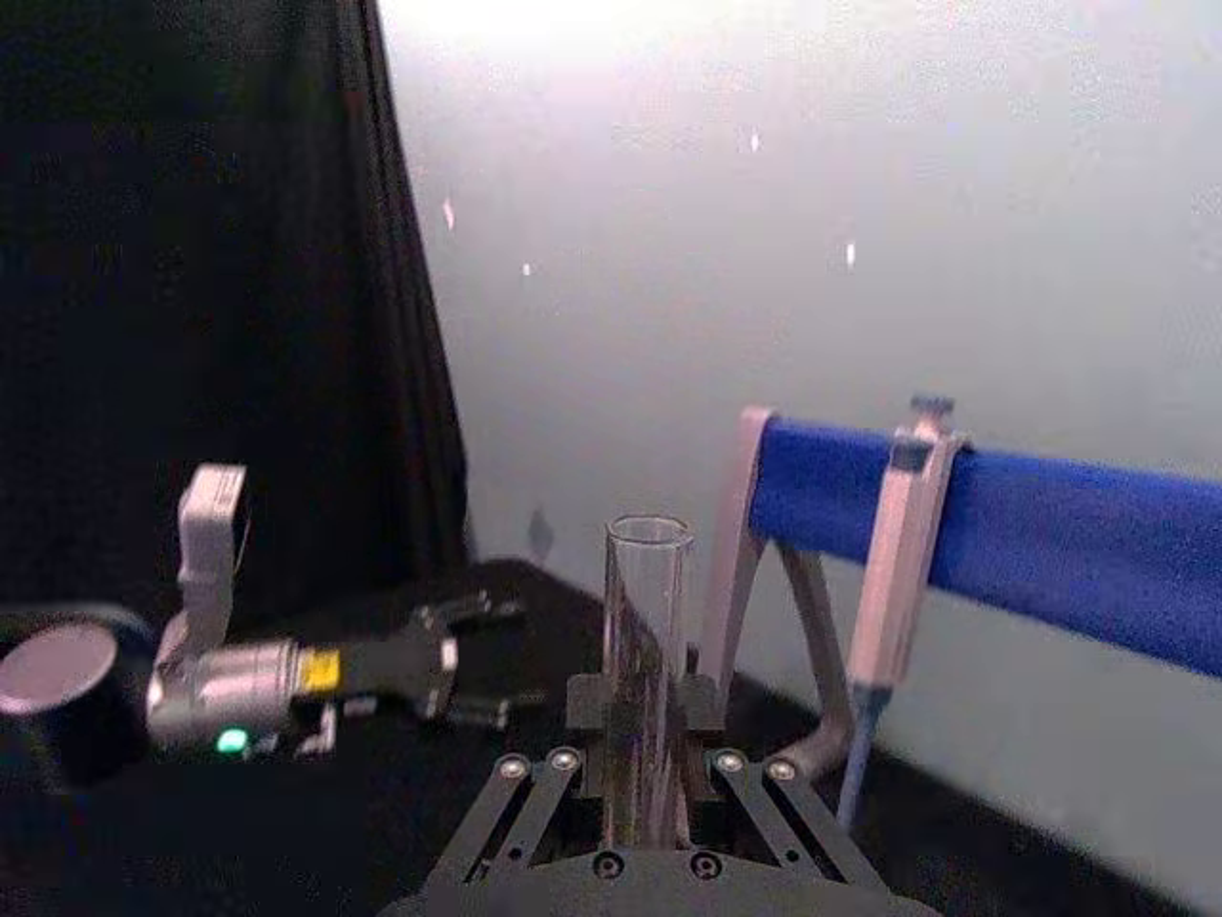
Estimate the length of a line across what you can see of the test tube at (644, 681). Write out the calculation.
Real size ≈ 1.3 cm
Edges: (606, 680), (676, 683)
Size in the image = √((676 − 606)² + (683 − 680)²) = 70 px
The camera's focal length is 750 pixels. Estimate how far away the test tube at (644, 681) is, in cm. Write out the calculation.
Depth = focal length × real size ÷ size in the image = 750 × 1.3 ÷ 70 = 13.9 cm
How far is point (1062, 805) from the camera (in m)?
0.464
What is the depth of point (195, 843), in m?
0.531
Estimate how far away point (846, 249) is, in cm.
50.4
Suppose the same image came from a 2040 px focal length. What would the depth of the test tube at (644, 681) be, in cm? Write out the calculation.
Depth = focal length × real size ÷ size in the image = 2040 × 1.3 ÷ 70 = 37.9 cm
